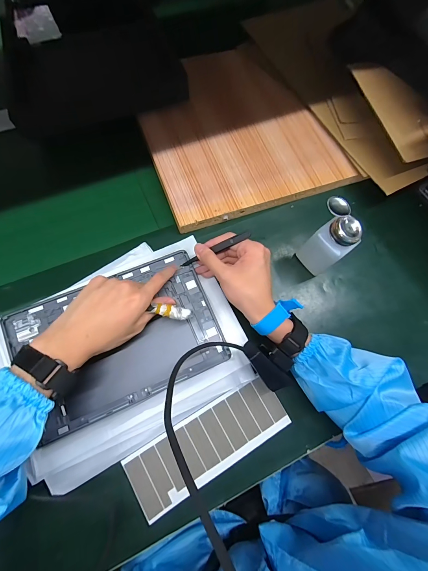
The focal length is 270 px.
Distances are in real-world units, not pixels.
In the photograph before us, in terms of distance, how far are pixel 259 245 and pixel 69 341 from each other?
23.9 centimetres

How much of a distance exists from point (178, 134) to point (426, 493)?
1.889 ft

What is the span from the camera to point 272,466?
0.37 meters

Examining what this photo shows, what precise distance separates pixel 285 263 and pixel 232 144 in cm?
23.5

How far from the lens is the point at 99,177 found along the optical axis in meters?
0.73

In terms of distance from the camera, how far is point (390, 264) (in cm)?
48.0

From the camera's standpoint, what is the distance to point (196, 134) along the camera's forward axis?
1.612ft

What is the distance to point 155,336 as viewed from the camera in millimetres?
374

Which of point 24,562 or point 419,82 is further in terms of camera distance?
point 419,82

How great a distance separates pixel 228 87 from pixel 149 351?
20.12 inches

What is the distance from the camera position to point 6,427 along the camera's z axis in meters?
0.23

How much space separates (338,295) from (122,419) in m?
0.36

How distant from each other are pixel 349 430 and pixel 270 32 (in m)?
0.72

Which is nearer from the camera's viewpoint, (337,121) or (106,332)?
(106,332)

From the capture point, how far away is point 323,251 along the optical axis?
393 mm

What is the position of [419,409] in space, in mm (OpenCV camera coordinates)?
(239, 144, 317)

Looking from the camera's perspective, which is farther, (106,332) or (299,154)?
(299,154)

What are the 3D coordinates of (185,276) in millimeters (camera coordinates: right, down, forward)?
(-40, -13, 394)

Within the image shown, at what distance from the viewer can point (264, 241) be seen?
463 millimetres

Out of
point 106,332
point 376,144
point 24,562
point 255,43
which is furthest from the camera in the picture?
point 255,43

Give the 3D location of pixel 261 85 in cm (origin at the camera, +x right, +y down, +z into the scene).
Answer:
(9.3, -39.6, 54.3)

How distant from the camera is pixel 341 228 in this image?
35.9 centimetres

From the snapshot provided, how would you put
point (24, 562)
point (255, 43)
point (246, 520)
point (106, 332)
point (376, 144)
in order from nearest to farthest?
point (106, 332), point (24, 562), point (246, 520), point (376, 144), point (255, 43)
